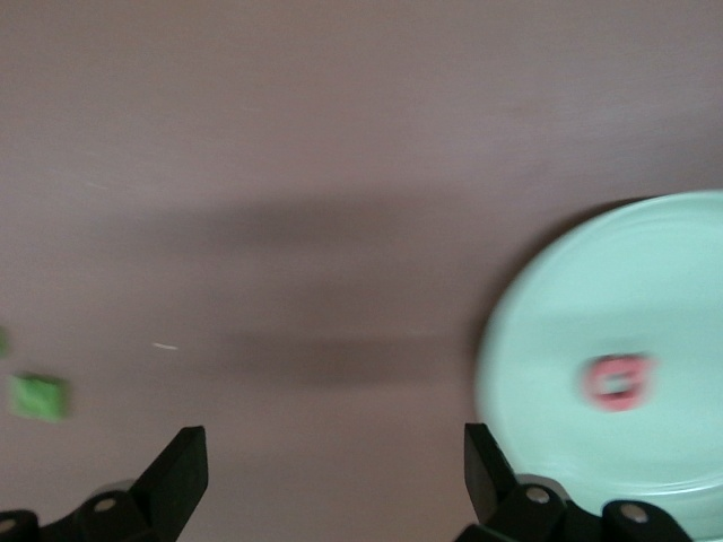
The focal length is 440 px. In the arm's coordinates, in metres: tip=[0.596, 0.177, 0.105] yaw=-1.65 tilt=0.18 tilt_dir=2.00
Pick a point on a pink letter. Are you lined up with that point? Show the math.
Pink letter: at (616, 381)
Spot straight below the gripper: (372, 334)
Error right in the image ≈ 0.140 m
Error up in the image ≈ -0.019 m
Image right, in the arm's axes = (cos(yaw), sin(yaw)) = (cos(-1.65), sin(-1.65)) = (-0.079, -0.997)
Image up, in the arm's axes = (-sin(yaw), cos(yaw)) = (0.997, -0.079)
Move = error right × image right + error up × image up = 0.140 × (-0.079, -0.997) + (-0.019) × (0.997, -0.079) = (-0.030, -0.138) m
Target = tip + move = (0.596, 0.177) + (-0.030, -0.138) = (0.566, 0.039) m
Length of the move = √((-0.030)² + (-0.138)²) = 0.141 m
Lined up (within 0.02 m)? 0.141 ≥ 0.02, so no
